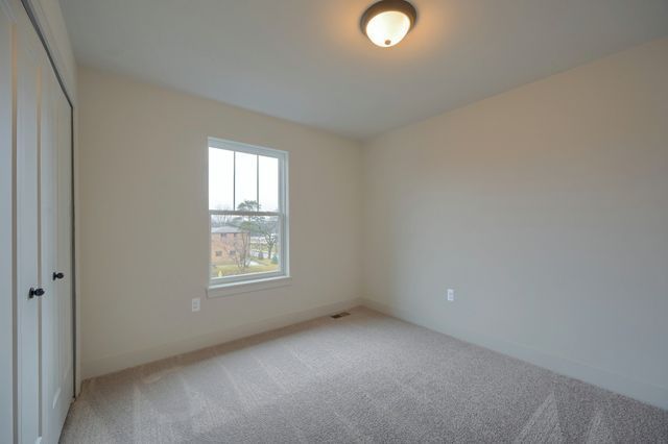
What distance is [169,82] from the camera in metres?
2.44

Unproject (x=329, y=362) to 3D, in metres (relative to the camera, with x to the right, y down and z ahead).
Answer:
(-0.04, 1.25, 2.48)

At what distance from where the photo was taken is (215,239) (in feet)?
9.55

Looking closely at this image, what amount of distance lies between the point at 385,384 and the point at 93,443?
1.84 meters

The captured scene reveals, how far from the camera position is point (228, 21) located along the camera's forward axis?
172 centimetres

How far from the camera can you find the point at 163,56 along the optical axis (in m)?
2.08

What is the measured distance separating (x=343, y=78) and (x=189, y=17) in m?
1.19

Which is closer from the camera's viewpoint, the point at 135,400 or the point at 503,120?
the point at 135,400

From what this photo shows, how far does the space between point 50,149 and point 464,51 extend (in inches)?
104

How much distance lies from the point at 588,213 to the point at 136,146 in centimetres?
376

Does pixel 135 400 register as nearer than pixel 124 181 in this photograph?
Yes

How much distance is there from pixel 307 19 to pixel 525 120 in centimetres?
209

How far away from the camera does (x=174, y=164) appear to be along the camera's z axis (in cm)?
260

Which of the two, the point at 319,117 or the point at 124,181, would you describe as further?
the point at 319,117

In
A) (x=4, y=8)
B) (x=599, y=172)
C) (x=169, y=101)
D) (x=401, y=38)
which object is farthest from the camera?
(x=169, y=101)

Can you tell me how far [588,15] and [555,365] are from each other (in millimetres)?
2542

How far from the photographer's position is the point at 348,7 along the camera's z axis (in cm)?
162

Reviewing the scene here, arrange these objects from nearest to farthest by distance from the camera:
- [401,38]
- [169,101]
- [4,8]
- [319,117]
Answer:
[4,8]
[401,38]
[169,101]
[319,117]

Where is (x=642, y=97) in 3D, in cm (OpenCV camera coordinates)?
(216, -88, 196)

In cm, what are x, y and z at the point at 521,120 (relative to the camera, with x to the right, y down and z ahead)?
(171, -93, 254)

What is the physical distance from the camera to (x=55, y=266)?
1.57 metres

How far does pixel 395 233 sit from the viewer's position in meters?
3.69

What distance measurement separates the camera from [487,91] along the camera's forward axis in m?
2.62
